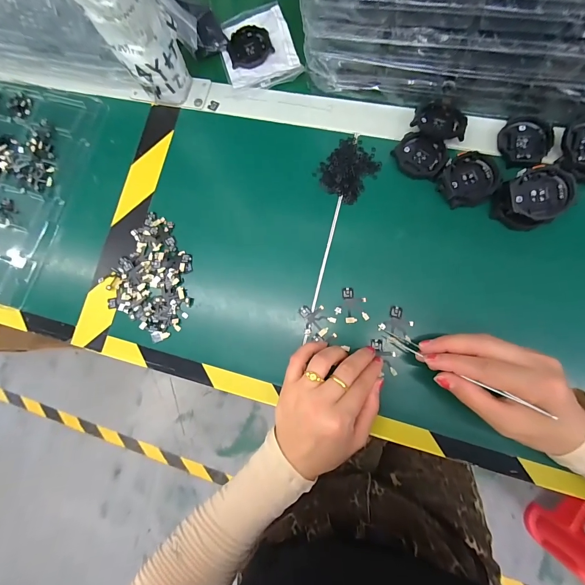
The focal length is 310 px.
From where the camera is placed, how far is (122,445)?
3.590 ft

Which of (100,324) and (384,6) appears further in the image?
(100,324)

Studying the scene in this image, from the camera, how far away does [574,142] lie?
0.987ft

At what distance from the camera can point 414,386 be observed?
1.012 ft

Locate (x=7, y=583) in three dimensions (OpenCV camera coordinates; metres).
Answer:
(-1.031, 1.055, 1.122)

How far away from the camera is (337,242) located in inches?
12.84

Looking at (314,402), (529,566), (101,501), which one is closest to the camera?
(314,402)

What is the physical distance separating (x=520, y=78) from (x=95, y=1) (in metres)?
0.391

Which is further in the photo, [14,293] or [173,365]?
[14,293]

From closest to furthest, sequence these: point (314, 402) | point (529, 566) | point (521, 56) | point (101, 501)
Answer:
point (314, 402) → point (521, 56) → point (529, 566) → point (101, 501)

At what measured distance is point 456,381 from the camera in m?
0.245

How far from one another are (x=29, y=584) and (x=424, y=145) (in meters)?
1.784

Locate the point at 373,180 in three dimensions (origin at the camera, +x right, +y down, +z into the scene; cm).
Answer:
(8.6, -11.9, 33.3)

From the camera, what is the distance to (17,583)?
1117 mm

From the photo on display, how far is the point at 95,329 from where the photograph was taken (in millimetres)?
341

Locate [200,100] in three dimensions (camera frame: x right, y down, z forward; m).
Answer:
(-0.112, -0.232, 0.376)

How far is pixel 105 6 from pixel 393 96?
28.3 cm

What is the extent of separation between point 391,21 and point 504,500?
1.222m

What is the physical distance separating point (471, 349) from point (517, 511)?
3.467 ft

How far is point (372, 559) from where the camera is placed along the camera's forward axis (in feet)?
1.108

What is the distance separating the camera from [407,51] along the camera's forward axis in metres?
0.302

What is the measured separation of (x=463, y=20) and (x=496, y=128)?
10.5cm

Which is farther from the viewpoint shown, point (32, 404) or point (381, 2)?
point (32, 404)
